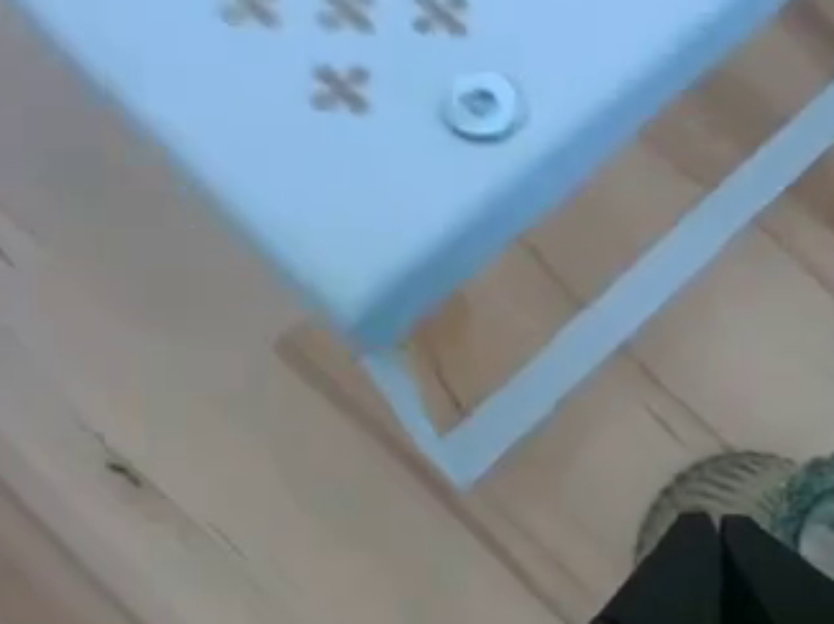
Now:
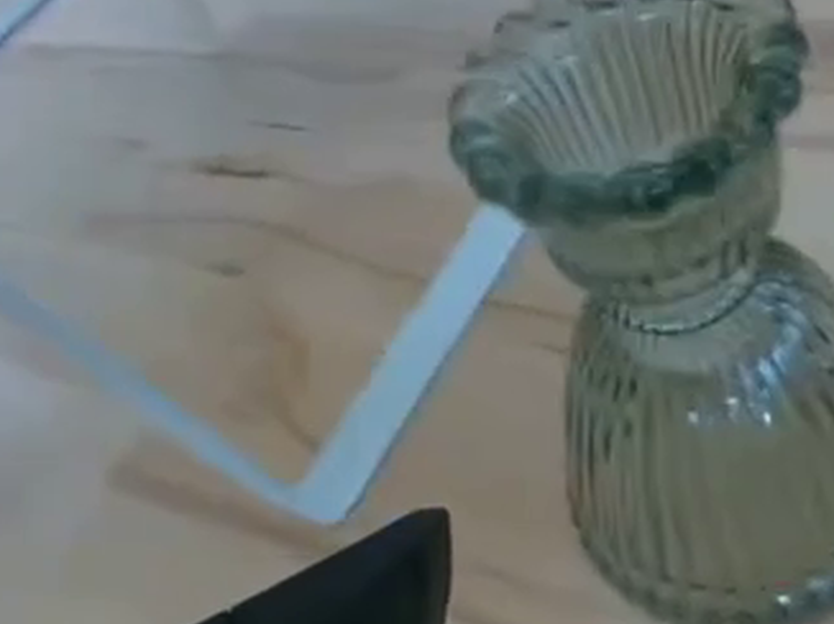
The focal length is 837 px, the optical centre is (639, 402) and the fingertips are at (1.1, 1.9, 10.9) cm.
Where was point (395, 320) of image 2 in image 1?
[548, 328]
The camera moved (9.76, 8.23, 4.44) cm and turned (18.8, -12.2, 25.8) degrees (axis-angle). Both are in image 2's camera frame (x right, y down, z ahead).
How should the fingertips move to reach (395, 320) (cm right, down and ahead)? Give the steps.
Match in image 1: (548, 328)
Lens distortion: small
Corrected for the turn = (548, 328) rotated by (-18.8, 12.2, -25.8) degrees = (761, 606)
Disparity in x = 761 - 395 = 366 px
Pixels from centre = 761 - 639 = 122 px
Depth = (focal length × move right - pixels from centre × move ahead) / disparity = (837 × 9.76 - 122 × 4.44) / 366 = (8169.12 - 541.68) / 366 = 7627.44 / 366 = 20.8 cm
Right of the camera = (x - centre x) × depth / focal length = (395 - 639) × 20.8 / 837 = -6.1 cm
Down from the camera = (y - centre y) × depth / focal length = (320 - 402) × 20.8 / 837 = -2.0 cm
From the fingertips = (right, down, depth) - fingertips = (-6.1, -2.0, 20.8) - (1.1, 1.9, 10.9) = (-7.2, -3.9, 9.9) cm
Between the fingers? no
